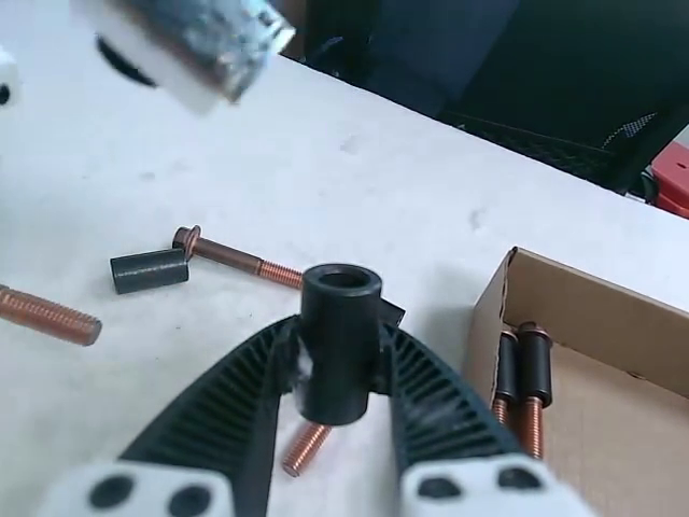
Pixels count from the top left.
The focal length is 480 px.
| more distant of the black sleeve at 341,312 / the loose bolt | The loose bolt |
| grip width for the black sleeve at 341,312 | 2.0 cm |
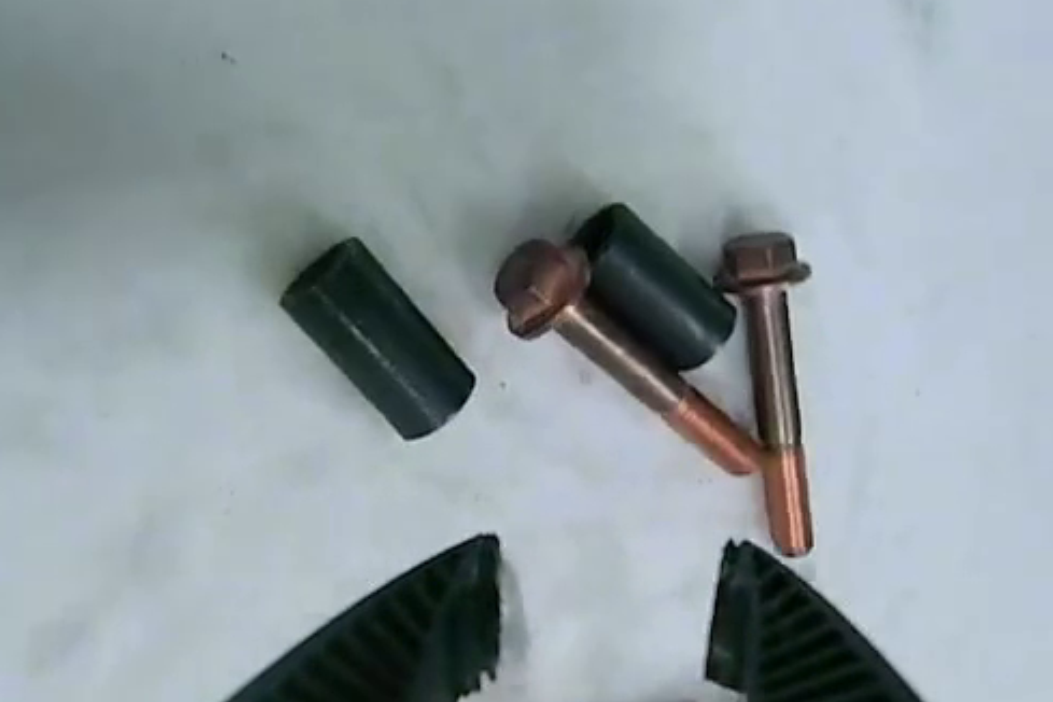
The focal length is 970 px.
| grip width for the free sleeve | 1.7 cm |
